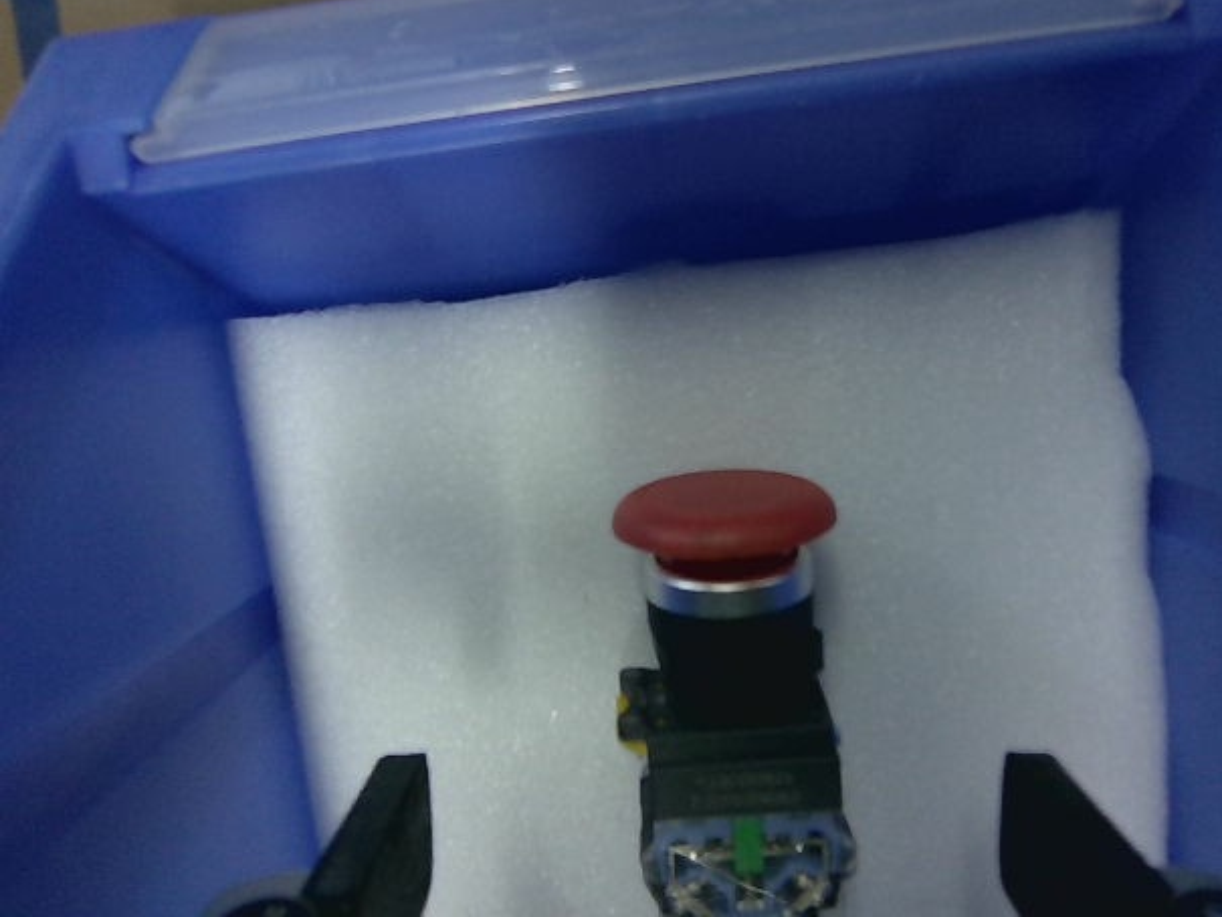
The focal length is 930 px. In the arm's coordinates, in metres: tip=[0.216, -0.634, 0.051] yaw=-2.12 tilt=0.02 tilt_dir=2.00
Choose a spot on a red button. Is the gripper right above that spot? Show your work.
Red button: at (724, 514)
Spot straight below the gripper: (721, 749)
Error right in the picture ≈ 0.000 m
Error up in the picture ≈ 0.042 m
Picture right, in the arm's axes = (cos(yaw), sin(yaw)) = (cos(-2.12), sin(-2.12)) = (-0.522, -0.853)
Picture up, in the arm's axes = (-sin(yaw), cos(yaw)) = (0.853, -0.522)
Move = error right × picture right + error up × picture up = 0.000 × (-0.522, -0.853) + 0.042 × (0.853, -0.522) = (0.036, -0.022) m
Target = tip + move = (0.216, -0.634) + (0.036, -0.022) = (0.252, -0.656) m
Length of the move = √(0.036² + (-0.022)²) = 0.042 m
Lined up (within 0.02 m)? 0.042 ≥ 0.02, so no
